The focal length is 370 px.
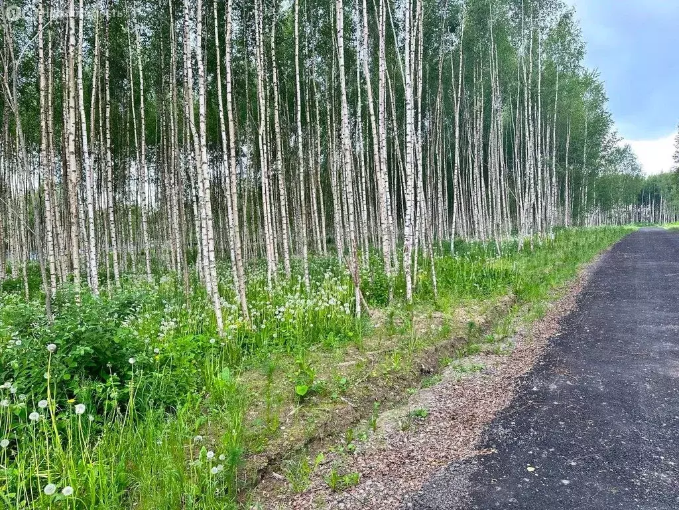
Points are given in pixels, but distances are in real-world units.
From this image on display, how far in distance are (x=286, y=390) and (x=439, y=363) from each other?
241cm

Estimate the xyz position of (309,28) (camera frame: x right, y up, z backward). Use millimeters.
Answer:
(-984, 7550, -12195)

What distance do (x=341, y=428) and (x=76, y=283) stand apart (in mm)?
3890

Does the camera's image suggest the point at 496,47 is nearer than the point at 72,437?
No

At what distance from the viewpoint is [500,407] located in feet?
12.8

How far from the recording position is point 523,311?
7816 mm

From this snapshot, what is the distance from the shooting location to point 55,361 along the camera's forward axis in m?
2.89

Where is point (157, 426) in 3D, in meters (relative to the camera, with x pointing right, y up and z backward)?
(-1.52, -1.43, -3.05)

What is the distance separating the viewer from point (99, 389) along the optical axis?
9.63 ft

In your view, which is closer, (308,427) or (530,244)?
(308,427)

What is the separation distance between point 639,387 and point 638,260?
1279 cm

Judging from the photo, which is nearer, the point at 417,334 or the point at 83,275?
the point at 417,334

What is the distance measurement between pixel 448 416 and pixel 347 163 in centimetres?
435

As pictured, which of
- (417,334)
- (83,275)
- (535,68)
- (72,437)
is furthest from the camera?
(535,68)

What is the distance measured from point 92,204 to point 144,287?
215 centimetres

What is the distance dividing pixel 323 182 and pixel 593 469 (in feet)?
68.1

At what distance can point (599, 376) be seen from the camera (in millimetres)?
4500

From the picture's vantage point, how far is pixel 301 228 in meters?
11.0

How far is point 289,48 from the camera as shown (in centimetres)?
1381

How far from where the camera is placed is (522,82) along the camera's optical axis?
19031 millimetres

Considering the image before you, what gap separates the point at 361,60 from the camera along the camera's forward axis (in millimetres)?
13898

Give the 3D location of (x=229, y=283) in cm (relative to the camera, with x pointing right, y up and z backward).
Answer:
(-288, -74, -955)

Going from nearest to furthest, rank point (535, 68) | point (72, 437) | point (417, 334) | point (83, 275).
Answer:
point (72, 437) → point (417, 334) → point (83, 275) → point (535, 68)
